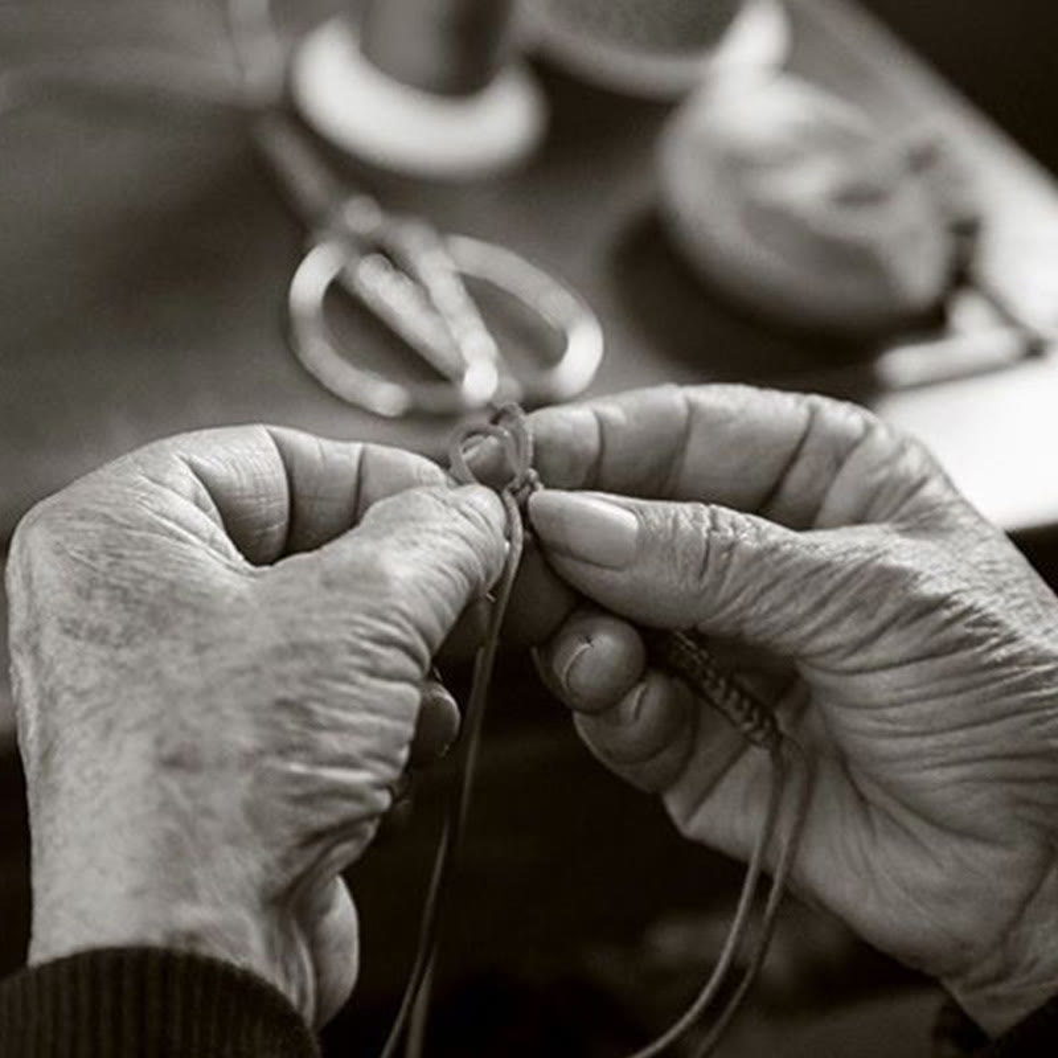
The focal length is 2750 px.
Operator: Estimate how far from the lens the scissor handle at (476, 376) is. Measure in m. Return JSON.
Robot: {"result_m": 0.65}
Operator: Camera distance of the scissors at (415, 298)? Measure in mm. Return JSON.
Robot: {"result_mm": 671}
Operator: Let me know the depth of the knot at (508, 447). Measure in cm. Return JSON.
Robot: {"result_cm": 55}
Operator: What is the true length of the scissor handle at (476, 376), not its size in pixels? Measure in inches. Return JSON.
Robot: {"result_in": 3}
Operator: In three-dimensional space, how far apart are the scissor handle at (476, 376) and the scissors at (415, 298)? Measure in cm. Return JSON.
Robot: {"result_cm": 3}
